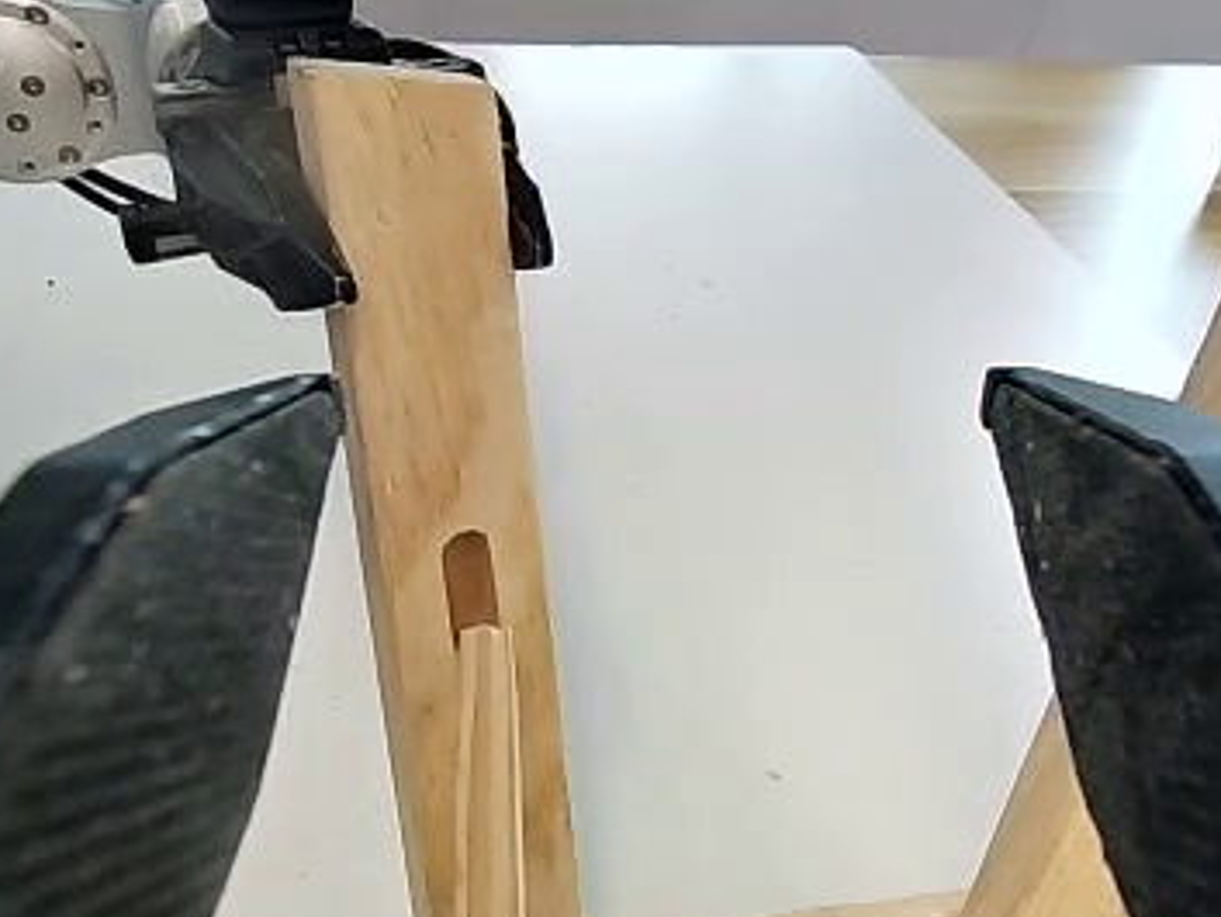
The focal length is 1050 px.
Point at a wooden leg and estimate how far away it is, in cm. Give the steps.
Pixel: (399, 143)
Endpoints: (367, 579), (541, 553)
Span in pixels = sqrt((541 - 367)^2 + (579 - 553)^2) = 176 px
Actual span ≈ 3.3 cm
Distance from the camera = focal length * actual span / span in pixels = 1050 * 3.3 / 176 = 19.7 cm
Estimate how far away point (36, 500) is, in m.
0.068
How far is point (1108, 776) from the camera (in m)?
0.078
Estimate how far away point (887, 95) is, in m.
0.837
